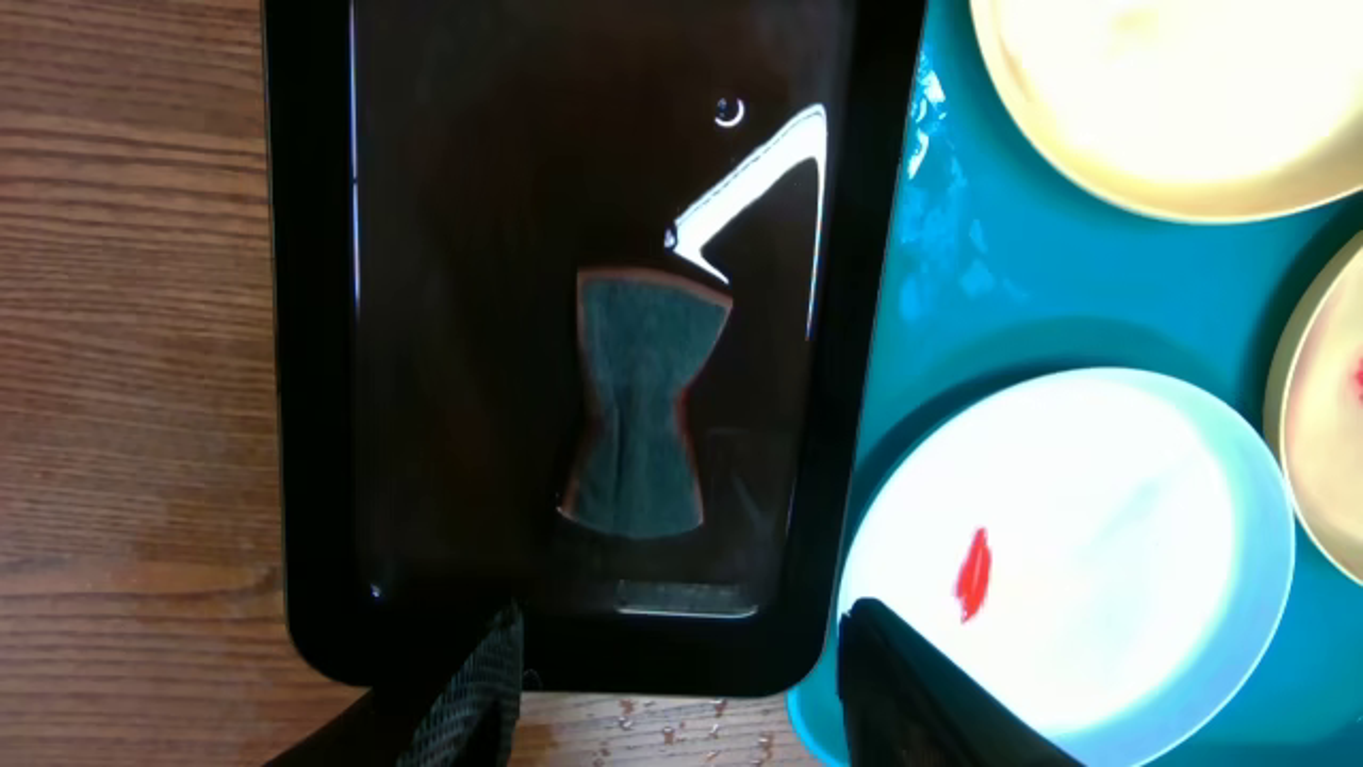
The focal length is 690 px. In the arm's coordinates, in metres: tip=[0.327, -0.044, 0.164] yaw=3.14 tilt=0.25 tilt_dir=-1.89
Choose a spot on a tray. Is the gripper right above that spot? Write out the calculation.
Tray: pixel (1044, 284)
Spot straight below the gripper: (647, 393)
Gap right in the picture: about 0.152 m
Gap up in the picture: about 0.036 m
Picture right, in the arm's axes = (cos(yaw), sin(yaw)) = (cos(3.14), sin(3.14)) = (-1.000, 0.002)
Picture up, in the arm's axes = (-sin(yaw), cos(yaw)) = (-0.002, -1.000)
Move = gap right * picture right + gap up * picture up = 0.152 * (-1.000, 0.002) + 0.036 * (-0.002, -1.000) = (-0.152, -0.036) m
New position = tip + move = (0.327, -0.044) + (-0.152, -0.036) = (0.175, -0.080) m
Length of the move = sqrt((-0.152)^2 + (-0.036)^2) = 0.156 m
Lined up (within 0.02 m)? 0.156 >= 0.02, so no
